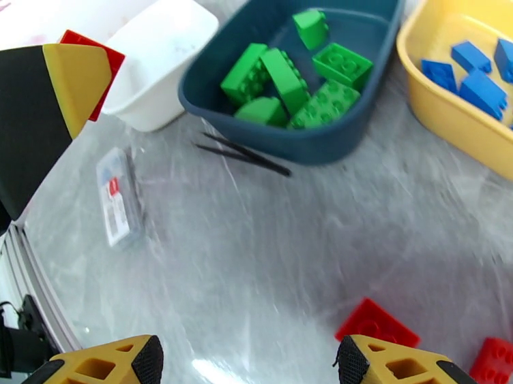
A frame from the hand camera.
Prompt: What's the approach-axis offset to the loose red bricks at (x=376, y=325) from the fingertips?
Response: It's 43 millimeters.

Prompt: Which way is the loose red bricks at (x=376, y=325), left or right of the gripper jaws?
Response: Right.

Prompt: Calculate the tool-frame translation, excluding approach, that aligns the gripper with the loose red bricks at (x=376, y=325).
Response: Move 76 millimeters right and 46 millimeters down.

